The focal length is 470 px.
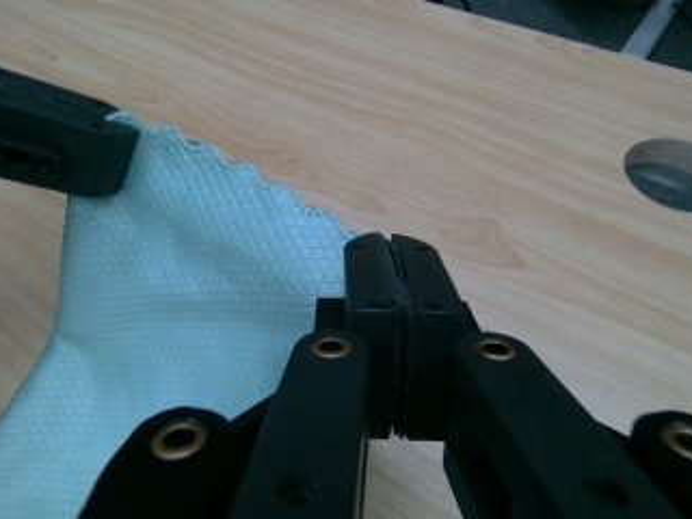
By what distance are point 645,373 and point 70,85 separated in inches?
13.87

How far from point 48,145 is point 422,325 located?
0.112m

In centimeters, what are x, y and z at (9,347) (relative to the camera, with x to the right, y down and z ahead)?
(-14.3, 3.7, 19.9)

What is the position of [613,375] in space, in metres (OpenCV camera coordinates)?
(0.100, 0.043, 0.175)

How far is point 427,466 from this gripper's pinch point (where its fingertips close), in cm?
8.4

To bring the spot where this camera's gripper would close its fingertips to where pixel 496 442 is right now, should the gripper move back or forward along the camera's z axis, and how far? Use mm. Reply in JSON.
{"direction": "back", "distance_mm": 53}

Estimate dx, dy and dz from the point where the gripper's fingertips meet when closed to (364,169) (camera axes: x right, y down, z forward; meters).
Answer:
(0.000, -0.053, 0.130)

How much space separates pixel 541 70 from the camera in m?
0.278

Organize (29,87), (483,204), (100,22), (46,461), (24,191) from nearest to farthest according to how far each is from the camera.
(29,87) < (46,461) < (483,204) < (24,191) < (100,22)

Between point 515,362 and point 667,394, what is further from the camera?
point 667,394

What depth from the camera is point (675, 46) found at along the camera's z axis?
4.122 feet

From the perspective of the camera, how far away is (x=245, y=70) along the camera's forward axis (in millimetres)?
297

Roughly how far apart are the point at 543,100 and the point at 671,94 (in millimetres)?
70

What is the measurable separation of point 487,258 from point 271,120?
14.5 centimetres

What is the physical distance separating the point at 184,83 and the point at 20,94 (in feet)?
0.607

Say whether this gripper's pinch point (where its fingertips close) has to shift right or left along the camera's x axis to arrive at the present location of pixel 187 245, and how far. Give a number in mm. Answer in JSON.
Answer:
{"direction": "left", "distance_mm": 54}

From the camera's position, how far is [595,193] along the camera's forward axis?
0.224 meters

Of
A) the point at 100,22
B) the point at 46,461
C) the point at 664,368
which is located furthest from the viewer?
the point at 100,22

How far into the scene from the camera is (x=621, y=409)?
168mm

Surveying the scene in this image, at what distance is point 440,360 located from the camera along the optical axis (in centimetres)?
7.8

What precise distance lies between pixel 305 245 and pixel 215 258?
0.102 ft

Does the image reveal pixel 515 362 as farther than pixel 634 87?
No

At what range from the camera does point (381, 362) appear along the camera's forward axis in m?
0.079

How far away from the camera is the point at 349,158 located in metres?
0.247

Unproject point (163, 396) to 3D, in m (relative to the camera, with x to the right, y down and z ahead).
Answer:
(-0.060, 0.045, 0.154)

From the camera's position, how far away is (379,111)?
266 millimetres

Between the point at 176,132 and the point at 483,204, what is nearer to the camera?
the point at 176,132
